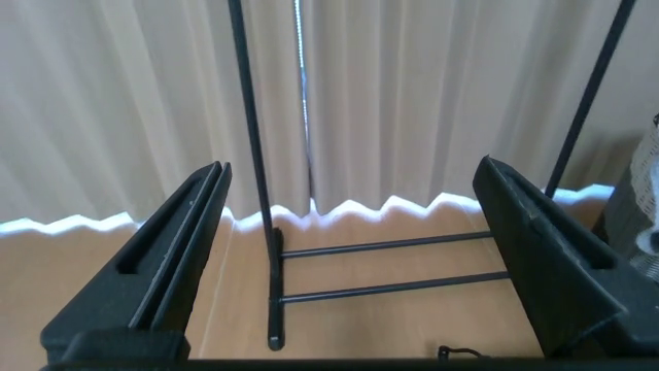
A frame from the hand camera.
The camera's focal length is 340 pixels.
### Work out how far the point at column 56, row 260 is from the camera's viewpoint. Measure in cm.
105.6 centimeters

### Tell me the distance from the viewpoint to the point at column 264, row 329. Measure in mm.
840 millimeters

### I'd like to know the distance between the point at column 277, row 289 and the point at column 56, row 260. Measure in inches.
29.3 inches

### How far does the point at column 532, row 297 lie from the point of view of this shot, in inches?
5.5 inches

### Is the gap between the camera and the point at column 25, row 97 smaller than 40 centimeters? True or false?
False

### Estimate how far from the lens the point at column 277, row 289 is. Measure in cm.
89.5 centimeters

